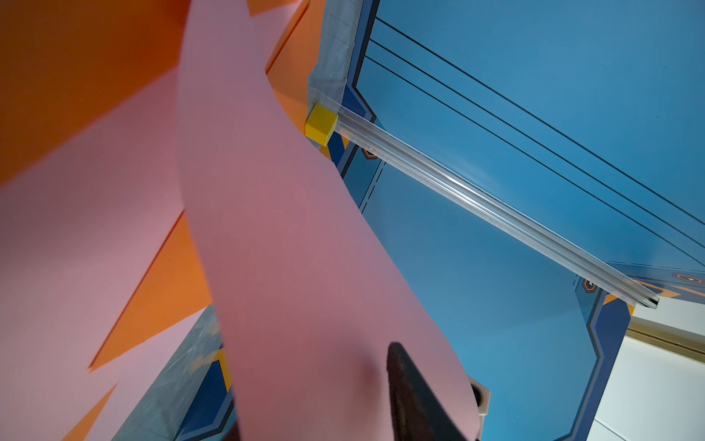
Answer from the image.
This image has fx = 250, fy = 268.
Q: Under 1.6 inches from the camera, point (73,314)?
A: no
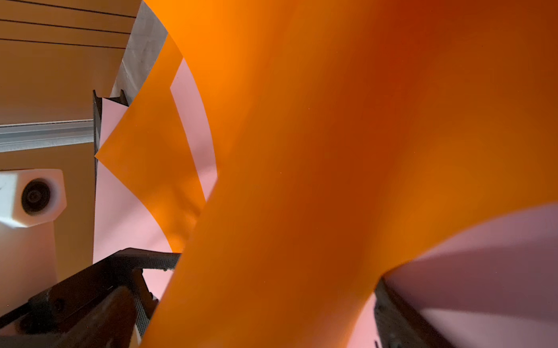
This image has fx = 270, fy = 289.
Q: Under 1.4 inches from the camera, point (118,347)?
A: no
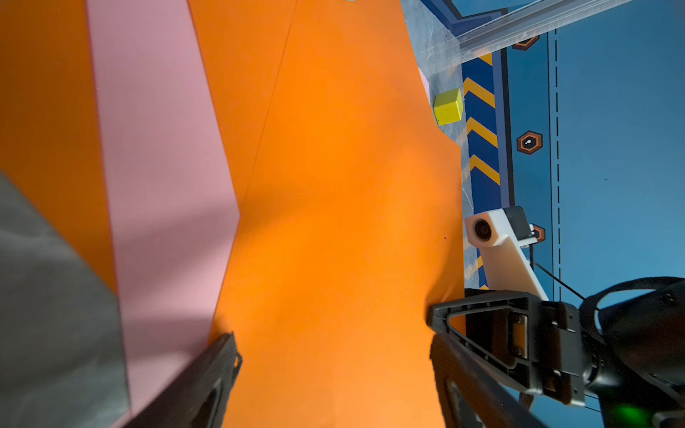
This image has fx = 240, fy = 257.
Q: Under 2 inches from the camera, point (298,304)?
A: no
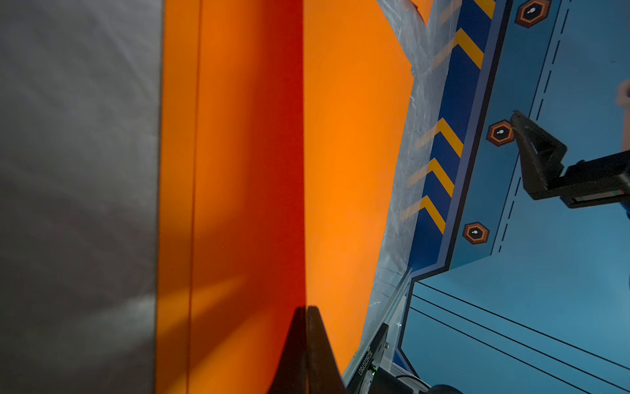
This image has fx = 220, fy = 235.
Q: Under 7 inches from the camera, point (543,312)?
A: no
